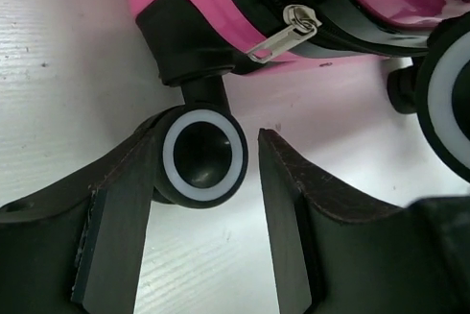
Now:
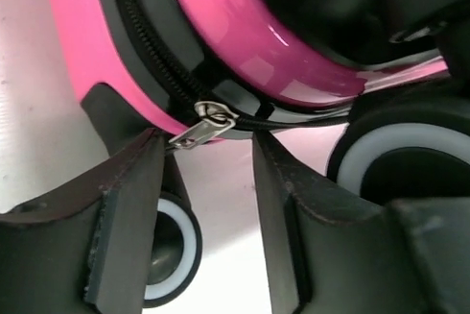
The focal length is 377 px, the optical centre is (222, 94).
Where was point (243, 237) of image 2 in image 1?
hidden
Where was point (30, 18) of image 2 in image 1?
out of view
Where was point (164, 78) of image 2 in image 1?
out of view
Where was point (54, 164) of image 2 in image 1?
[101, 73]
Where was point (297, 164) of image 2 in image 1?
on the gripper
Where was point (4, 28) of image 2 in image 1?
out of view
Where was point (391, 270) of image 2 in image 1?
on the gripper
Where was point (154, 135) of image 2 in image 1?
on the gripper
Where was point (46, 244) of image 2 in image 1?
on the gripper
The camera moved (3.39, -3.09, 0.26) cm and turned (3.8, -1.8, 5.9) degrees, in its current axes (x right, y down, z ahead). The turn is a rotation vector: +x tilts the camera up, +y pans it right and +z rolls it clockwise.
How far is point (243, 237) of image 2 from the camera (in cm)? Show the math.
In image 1: hidden, so can't triangulate
Depth ≈ 27.0 cm
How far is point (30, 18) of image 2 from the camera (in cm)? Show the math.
In image 1: out of view, so can't triangulate
Depth ≈ 23.3 cm
